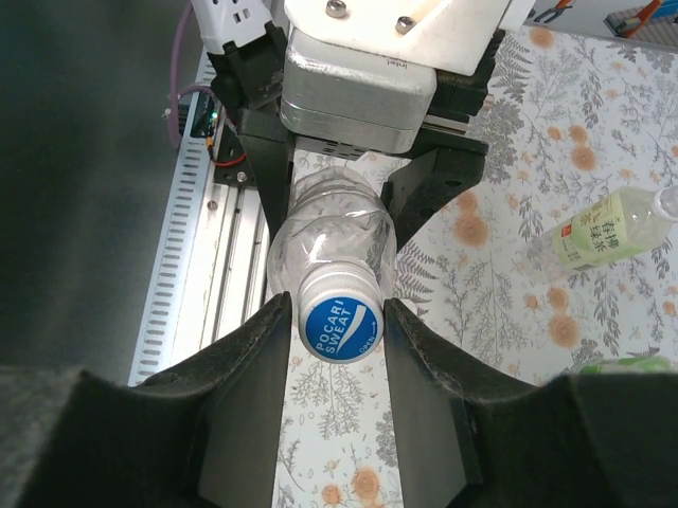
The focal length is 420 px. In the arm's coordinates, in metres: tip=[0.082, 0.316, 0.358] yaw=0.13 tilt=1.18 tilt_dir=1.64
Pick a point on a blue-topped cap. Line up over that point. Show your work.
Blue-topped cap: pixel (339, 327)
Spot straight below the gripper: (336, 305)
Gap right in the image ≈ 0.000 m
Gap up in the image ≈ -0.008 m
Image right, in the arm's axes = (cos(yaw), sin(yaw)) = (cos(0.13), sin(0.13)) = (0.992, 0.130)
Image up, in the arm's axes = (-sin(yaw), cos(yaw)) = (-0.130, 0.992)
Move = gap right × image right + gap up × image up = 0.000 × (0.992, 0.130) + (-0.008) × (-0.130, 0.992) = (0.001, -0.008) m
New position = tip + move = (0.082, 0.316) + (0.001, -0.008) = (0.083, 0.308) m
Length of the move = √(0.001² + (-0.008)²) = 0.008 m
Lined up before the move (within 0.02 m)? 0.008 < 0.02, so yes
